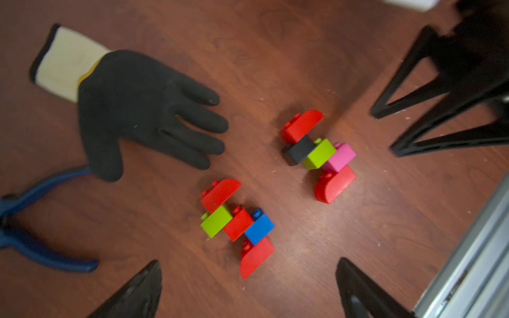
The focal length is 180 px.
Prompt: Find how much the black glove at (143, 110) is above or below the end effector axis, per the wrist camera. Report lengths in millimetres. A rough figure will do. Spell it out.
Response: up: forty-five millimetres

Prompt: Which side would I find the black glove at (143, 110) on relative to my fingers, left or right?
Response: left

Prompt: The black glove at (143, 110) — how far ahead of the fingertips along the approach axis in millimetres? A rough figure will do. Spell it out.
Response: one hundred fifty-two millimetres

